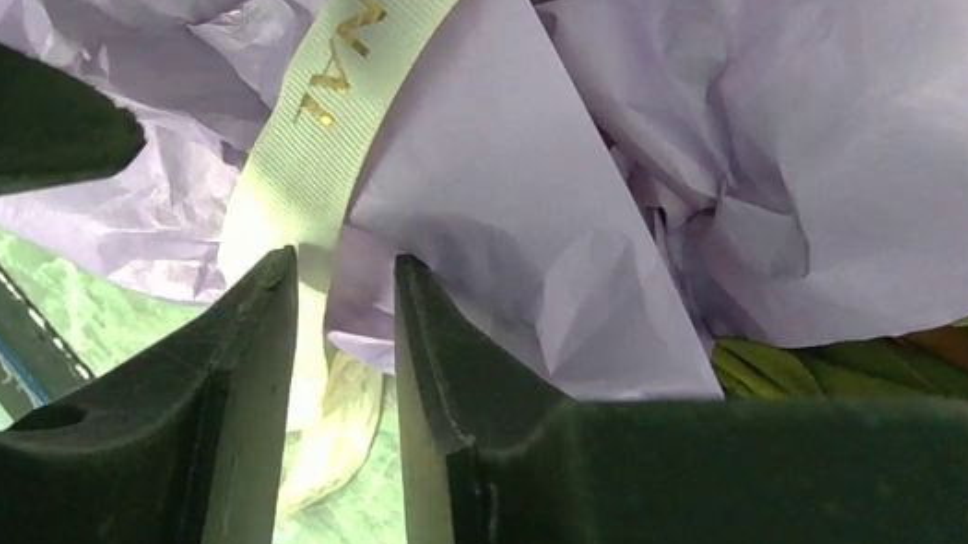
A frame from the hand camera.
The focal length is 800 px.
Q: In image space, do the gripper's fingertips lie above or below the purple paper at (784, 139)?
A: below
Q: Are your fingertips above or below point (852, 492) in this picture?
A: above
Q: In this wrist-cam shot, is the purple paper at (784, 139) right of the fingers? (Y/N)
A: Y
